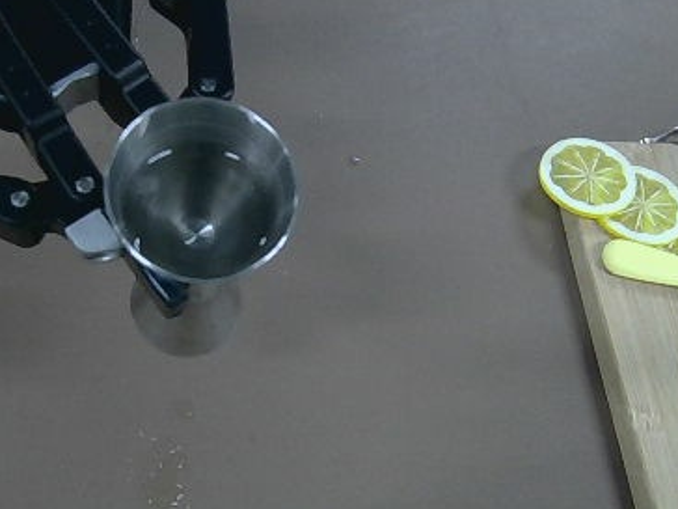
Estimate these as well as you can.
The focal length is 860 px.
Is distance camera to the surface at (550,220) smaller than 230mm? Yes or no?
no

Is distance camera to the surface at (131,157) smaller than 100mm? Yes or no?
no

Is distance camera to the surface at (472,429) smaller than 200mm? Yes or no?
no

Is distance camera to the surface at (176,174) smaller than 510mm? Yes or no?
yes

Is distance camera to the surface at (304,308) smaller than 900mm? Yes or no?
yes

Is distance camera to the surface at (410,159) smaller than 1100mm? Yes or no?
yes

